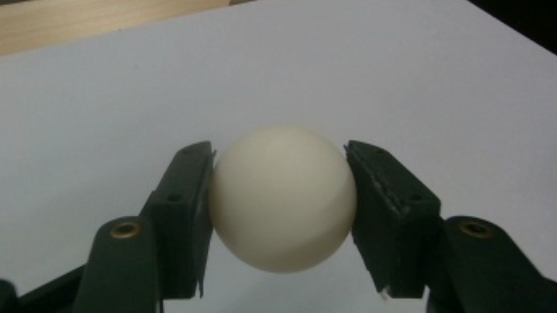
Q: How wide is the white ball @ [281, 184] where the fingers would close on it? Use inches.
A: Looks like 1.4 inches.
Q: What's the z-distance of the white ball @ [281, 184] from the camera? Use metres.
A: 0.075 metres.
